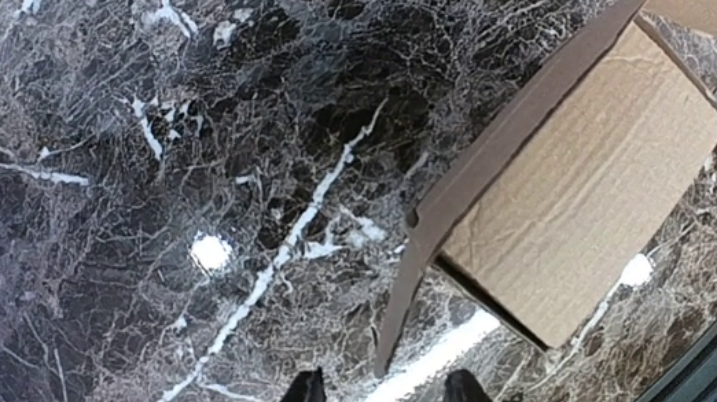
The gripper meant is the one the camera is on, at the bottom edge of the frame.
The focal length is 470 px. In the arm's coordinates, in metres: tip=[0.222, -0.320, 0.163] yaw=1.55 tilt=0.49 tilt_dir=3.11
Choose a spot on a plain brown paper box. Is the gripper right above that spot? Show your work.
Plain brown paper box: at (535, 221)
Spot straight below the gripper: (386, 265)
Offset right in the image ≈ 0.046 m
Offset up in the image ≈ 0.031 m
Image right, in the arm's axes = (cos(yaw), sin(yaw)) = (cos(1.55), sin(1.55)) = (0.021, 1.000)
Image up, in the arm's axes = (-sin(yaw), cos(yaw)) = (-1.000, 0.021)
Move = offset right × image right + offset up × image up = 0.046 × (0.021, 1.000) + 0.031 × (-1.000, 0.021) = (-0.030, 0.047) m
Target = tip + move = (0.222, -0.320) + (-0.030, 0.047) = (0.192, -0.273) m
Length of the move = √((-0.030)² + 0.047²) = 0.056 m
Lined up (within 0.02 m)? 0.056 ≥ 0.02, so no
